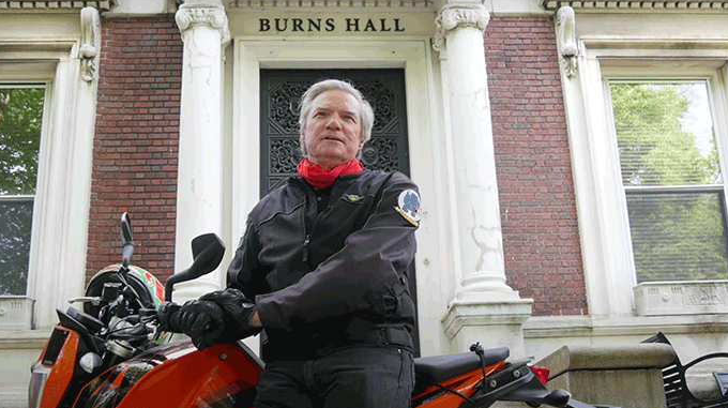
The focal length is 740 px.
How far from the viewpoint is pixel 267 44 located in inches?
314

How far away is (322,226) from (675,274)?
6527 millimetres

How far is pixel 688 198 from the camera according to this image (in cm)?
814

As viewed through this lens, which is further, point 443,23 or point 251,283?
point 443,23

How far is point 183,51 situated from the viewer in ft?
24.3

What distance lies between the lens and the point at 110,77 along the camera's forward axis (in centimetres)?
775

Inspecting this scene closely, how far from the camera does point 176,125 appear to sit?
7.60 meters

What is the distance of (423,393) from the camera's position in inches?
94.4

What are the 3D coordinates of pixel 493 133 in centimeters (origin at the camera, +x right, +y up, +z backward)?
(135, 74, -779)

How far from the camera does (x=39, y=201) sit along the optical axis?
748 centimetres

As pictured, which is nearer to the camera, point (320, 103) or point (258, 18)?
point (320, 103)

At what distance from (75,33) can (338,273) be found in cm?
675

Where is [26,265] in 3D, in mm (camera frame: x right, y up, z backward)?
(-3365, -608, -7367)

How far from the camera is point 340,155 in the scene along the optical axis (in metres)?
2.46

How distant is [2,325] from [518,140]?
5.36 metres

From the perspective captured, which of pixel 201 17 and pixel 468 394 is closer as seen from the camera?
pixel 468 394

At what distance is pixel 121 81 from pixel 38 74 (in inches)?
40.1

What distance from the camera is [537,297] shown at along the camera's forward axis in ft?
24.1

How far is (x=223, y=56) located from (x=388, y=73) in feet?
5.93

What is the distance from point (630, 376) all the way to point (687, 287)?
295 cm

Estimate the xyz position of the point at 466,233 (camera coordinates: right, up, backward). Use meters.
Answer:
(0.94, -0.28, -6.82)
